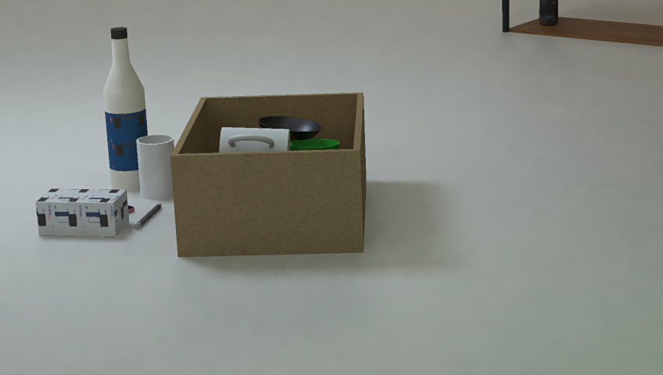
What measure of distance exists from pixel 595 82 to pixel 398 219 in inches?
43.44

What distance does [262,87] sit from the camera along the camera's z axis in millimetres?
3478

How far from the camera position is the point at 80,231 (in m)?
2.44

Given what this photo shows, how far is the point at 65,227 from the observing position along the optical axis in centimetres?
244.6

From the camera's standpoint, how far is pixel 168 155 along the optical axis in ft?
8.59

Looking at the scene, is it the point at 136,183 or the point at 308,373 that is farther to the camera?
the point at 136,183

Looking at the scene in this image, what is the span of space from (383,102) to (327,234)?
102.2 centimetres

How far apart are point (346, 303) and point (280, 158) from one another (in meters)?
0.29

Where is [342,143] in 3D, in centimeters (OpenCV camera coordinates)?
(2.1, -8.2, 266.5)

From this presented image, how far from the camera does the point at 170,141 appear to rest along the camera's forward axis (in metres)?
2.62

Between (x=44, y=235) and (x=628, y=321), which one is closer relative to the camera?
(x=628, y=321)

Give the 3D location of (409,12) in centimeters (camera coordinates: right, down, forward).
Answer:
(23.7, -53.5, 439.2)

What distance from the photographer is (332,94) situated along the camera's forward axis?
103.90 inches

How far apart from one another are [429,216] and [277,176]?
12.99 inches

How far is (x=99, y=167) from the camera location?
112.40 inches

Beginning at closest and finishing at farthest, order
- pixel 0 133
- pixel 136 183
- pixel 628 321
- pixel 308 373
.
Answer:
pixel 308 373 < pixel 628 321 < pixel 136 183 < pixel 0 133

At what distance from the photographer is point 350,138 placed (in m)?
2.66
